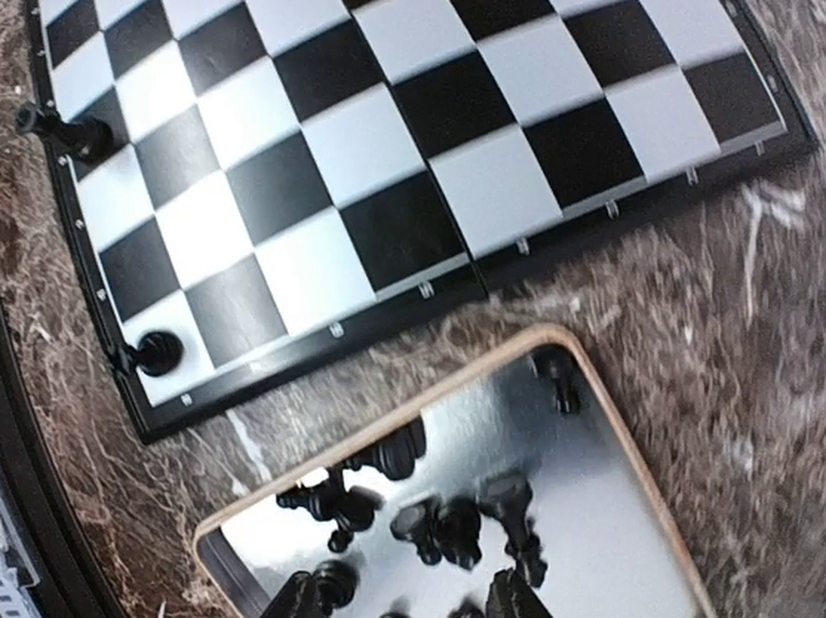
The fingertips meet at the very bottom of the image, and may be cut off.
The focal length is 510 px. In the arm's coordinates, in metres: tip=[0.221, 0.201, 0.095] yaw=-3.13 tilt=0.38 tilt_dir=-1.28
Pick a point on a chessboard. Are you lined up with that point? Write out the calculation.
Chessboard: at (338, 159)
Spot straight below the gripper: (432, 462)
Gap right in the image ≈ -0.029 m
Gap up in the image ≈ 0.105 m
Image right, in the arm's axes = (cos(yaw), sin(yaw)) = (cos(-3.13), sin(-3.13)) = (-1.000, -0.012)
Image up, in the arm's axes = (-sin(yaw), cos(yaw)) = (0.012, -1.000)
Move = gap right * image right + gap up * image up = -0.029 * (-1.000, -0.012) + 0.105 * (0.012, -1.000) = (0.030, -0.105) m
New position = tip + move = (0.221, 0.201) + (0.030, -0.105) = (0.251, 0.096) m
Length of the move = sqrt(0.030^2 + (-0.105)^2) = 0.109 m
Lined up (within 0.02 m)? 0.109 >= 0.02, so no
